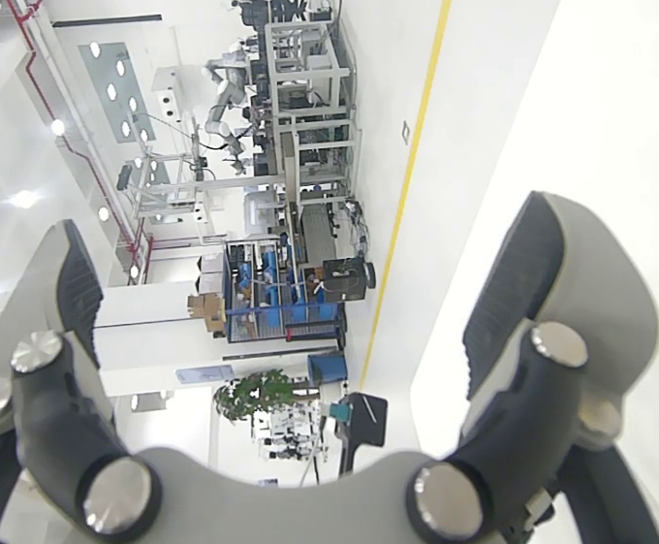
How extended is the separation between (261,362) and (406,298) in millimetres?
3108

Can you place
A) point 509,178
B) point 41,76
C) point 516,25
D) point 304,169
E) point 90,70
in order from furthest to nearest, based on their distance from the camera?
point 90,70, point 41,76, point 304,169, point 516,25, point 509,178

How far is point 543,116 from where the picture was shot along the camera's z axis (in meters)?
0.363

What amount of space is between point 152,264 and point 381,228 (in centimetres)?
438.4

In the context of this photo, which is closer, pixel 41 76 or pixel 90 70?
pixel 41 76

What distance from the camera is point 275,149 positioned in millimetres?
4030

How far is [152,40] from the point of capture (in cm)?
554.0

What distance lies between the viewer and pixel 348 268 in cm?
416.6

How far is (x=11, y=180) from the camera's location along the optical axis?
189.35 inches

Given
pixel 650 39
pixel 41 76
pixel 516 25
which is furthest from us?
pixel 41 76

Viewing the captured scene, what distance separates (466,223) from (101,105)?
19.764 ft

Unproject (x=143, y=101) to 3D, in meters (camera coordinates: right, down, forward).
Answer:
(-2.810, -2.583, 5.905)

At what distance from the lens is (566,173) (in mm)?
350

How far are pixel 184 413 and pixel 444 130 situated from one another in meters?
6.396

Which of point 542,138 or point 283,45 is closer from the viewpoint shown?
point 542,138

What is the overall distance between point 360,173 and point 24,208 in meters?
4.266

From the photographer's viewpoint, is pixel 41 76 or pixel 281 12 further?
pixel 41 76

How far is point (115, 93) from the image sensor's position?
585.5cm

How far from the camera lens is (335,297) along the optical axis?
438.1 centimetres

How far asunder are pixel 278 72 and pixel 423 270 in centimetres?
227.7

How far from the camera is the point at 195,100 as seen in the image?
5.934 meters

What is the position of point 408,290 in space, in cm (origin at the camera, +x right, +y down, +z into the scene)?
(54.7, 9.1, 325.3)

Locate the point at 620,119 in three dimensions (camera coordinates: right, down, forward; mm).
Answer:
(190, -103, 289)
